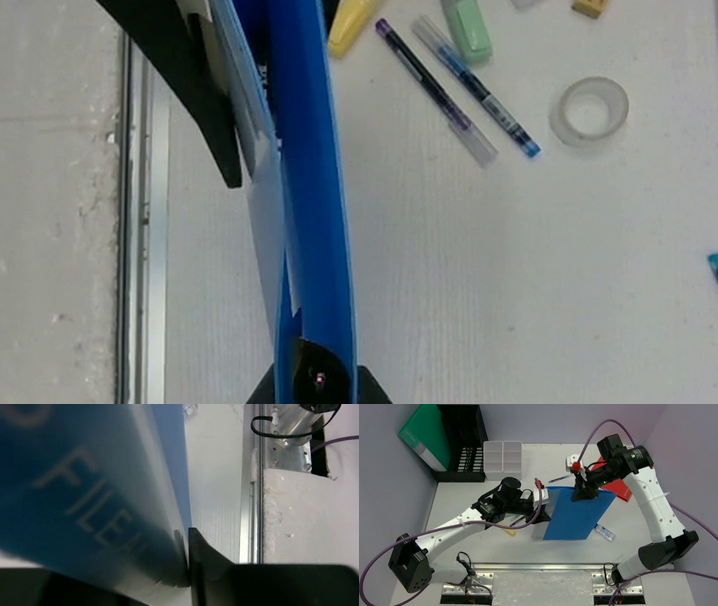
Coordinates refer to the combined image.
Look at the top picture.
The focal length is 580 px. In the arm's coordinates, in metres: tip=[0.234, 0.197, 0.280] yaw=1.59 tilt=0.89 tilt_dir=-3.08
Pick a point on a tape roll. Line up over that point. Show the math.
Tape roll: at (590, 110)
Where the gripper would land: (315, 377)
Gap right in the image ≈ 0.193 m
Gap up in the image ≈ 0.170 m
Image right, in the arm's axes = (cos(yaw), sin(yaw)) = (cos(1.59), sin(1.59)) = (-0.019, 1.000)
Image up, in the arm's axes = (-sin(yaw), cos(yaw)) = (-1.000, -0.019)
Move = gap right · image right + gap up · image up = 0.193 · (-0.019, 1.000) + 0.170 · (-1.000, -0.019) = (-0.174, 0.190) m
New position = tip + move = (0.234, 0.197) + (-0.174, 0.190) = (0.060, 0.387) m
Distance to move = √((-0.174)² + 0.190²) = 0.258 m
Lined up before moving (within 0.02 m)? 0.258 ≥ 0.02, so no
